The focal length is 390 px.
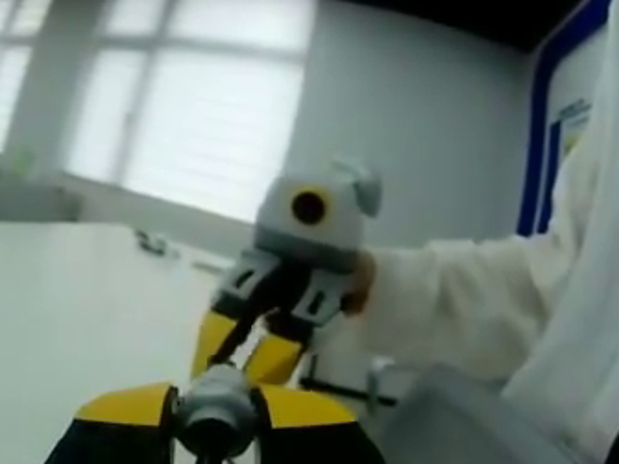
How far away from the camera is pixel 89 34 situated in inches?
92.99

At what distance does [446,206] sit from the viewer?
242.4 centimetres

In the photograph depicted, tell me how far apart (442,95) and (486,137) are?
0.41 metres

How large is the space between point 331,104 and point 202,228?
45.26 inches

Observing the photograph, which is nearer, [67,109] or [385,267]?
[385,267]

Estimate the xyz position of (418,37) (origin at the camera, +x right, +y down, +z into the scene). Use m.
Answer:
(0.818, -1.289, 2.393)

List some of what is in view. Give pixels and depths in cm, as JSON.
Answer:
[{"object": "gland", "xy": [217, 415], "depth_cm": 9.2}]

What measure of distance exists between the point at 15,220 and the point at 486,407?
5.467 ft

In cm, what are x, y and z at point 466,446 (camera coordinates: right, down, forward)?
(11.0, 13.6, 21.3)

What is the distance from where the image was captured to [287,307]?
0.28 m

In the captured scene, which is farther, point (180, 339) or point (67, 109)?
point (67, 109)

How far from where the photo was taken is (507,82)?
2.40 meters

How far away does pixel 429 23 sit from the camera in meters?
2.39

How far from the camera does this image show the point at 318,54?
2.39 m

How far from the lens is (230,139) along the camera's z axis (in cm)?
240.9

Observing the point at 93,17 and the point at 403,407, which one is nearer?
the point at 403,407

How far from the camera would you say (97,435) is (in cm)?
7.0

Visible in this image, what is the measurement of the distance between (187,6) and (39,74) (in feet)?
4.36
